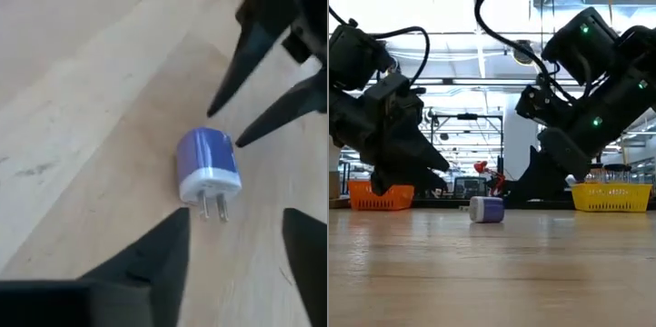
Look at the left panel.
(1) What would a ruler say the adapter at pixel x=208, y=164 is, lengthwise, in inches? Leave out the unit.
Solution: 2.0
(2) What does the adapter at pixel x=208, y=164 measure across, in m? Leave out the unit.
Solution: 0.033
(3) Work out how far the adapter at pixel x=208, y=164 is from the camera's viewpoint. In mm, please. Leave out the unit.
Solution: 152
